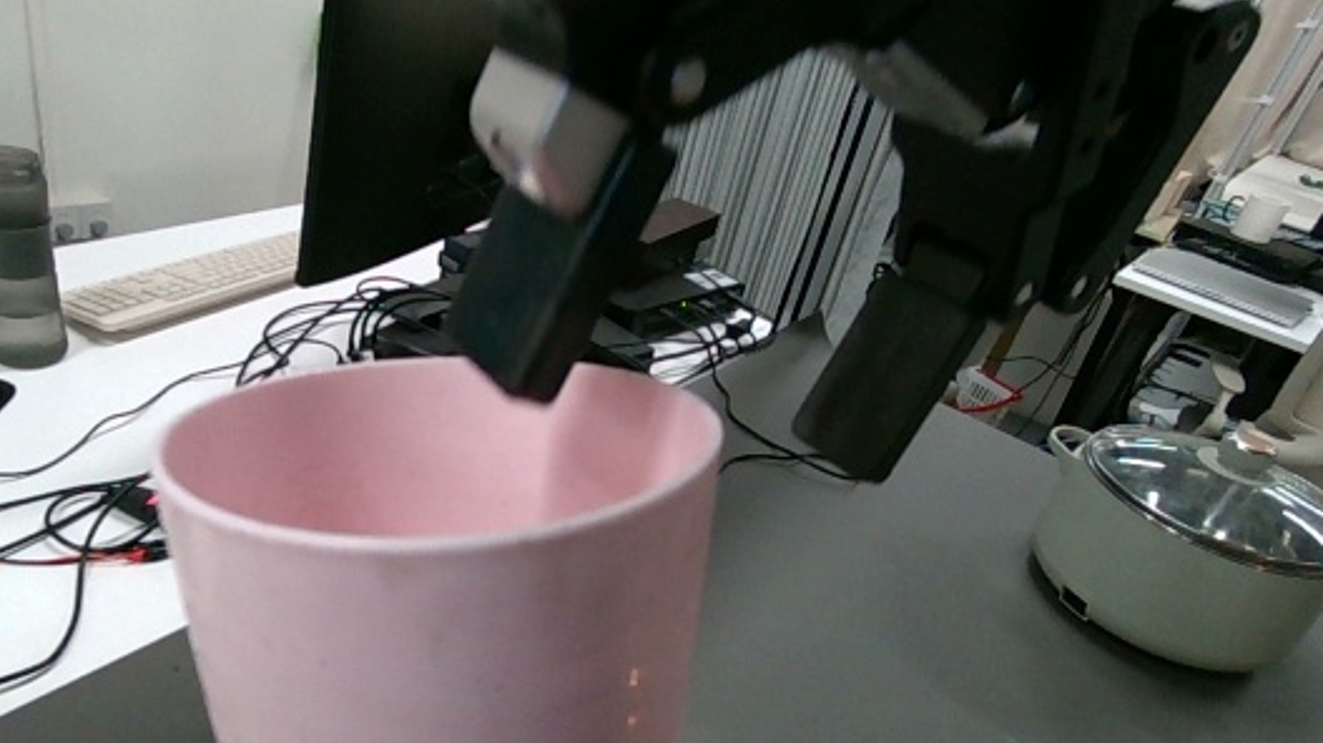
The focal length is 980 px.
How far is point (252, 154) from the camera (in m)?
2.592
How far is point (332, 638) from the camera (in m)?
0.093
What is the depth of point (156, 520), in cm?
83.3
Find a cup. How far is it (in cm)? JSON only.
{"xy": [445, 691], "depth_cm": 9.5}
